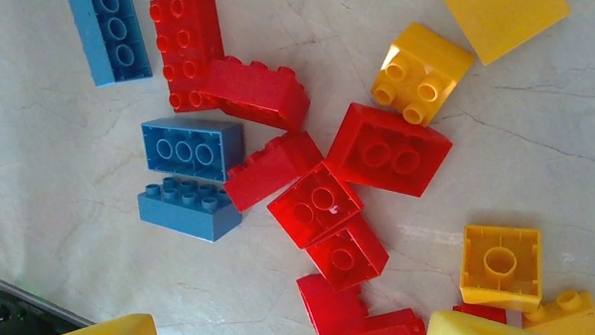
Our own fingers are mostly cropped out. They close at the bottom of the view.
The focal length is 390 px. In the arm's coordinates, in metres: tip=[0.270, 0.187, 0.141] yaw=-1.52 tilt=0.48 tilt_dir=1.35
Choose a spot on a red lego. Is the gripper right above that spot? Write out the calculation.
Red lego: pixel (378, 150)
Spot straight below the gripper: (395, 187)
Offset right in the image ≈ -0.008 m
Offset up in the image ≈ 0.019 m
Image right, in the arm's axes = (cos(yaw), sin(yaw)) = (cos(-1.52), sin(-1.52)) = (0.051, -0.999)
Image up, in the arm's axes = (-sin(yaw), cos(yaw)) = (0.999, 0.051)
Move = offset right * image right + offset up * image up = -0.008 * (0.051, -0.999) + 0.019 * (0.999, 0.051) = (0.019, 0.009) m
New position = tip + move = (0.270, 0.187) + (0.019, 0.009) = (0.289, 0.196) m
Distance to move = sqrt(0.019^2 + 0.009^2) = 0.021 m
Lined up (within 0.02 m)? 0.021 >= 0.02, so no
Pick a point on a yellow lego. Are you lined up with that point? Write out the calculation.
Yellow lego: pixel (422, 70)
Spot straight below the gripper: (395, 187)
Offset right in the image ≈ 0.009 m
Offset up in the image ≈ 0.056 m
Image right, in the arm's axes = (cos(yaw), sin(yaw)) = (cos(-1.52), sin(-1.52)) = (0.051, -0.999)
Image up, in the arm's axes = (-sin(yaw), cos(yaw)) = (0.999, 0.051)
Move = offset right * image right + offset up * image up = 0.009 * (0.051, -0.999) + 0.056 * (0.999, 0.051) = (0.056, -0.006) m
New position = tip + move = (0.270, 0.187) + (0.056, -0.006) = (0.326, 0.181) m
Distance to move = sqrt(0.056^2 + (-0.006)^2) = 0.056 m
Lined up (within 0.02 m)? 0.056 >= 0.02, so no
